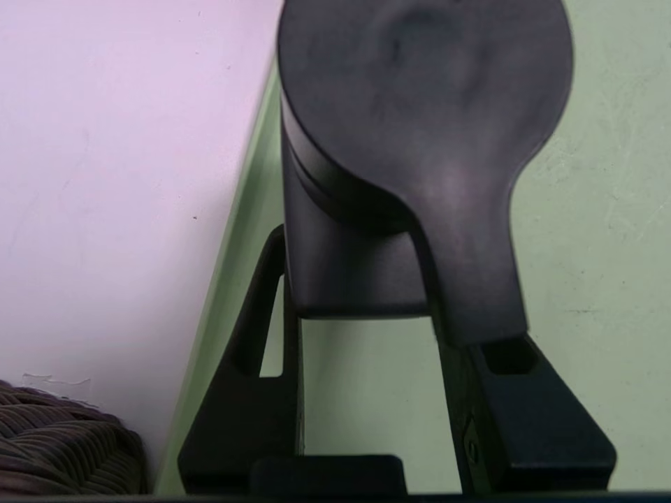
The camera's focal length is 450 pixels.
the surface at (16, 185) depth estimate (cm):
20.3
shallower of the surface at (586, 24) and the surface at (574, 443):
surface at (574, 443)
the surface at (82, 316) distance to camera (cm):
19.6
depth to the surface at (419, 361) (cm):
17.9
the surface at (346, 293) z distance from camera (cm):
9.6
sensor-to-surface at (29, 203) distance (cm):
20.2
